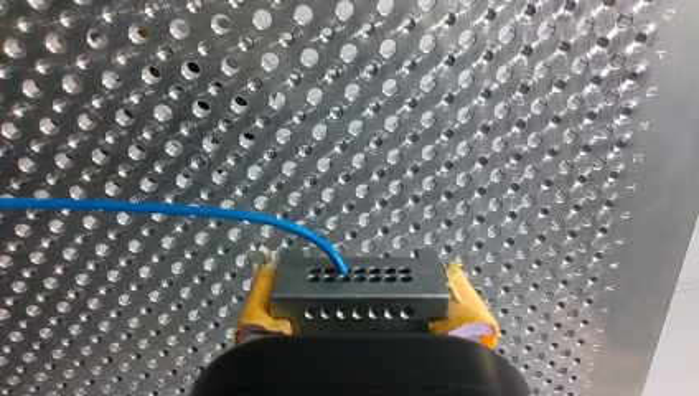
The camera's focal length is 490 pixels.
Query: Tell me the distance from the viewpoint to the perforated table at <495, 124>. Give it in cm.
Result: Depth: 27.8 centimetres.
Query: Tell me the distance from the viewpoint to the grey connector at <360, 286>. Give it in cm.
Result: Depth: 12.5 centimetres.
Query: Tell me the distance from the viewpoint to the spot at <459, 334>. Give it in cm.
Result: Depth: 12.2 centimetres.
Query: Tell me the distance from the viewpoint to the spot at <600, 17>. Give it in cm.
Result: Depth: 25.1 centimetres.
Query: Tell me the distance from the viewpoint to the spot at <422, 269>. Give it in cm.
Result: Depth: 13.1 centimetres.
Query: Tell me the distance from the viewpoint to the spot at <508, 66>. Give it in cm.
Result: Depth: 26.1 centimetres.
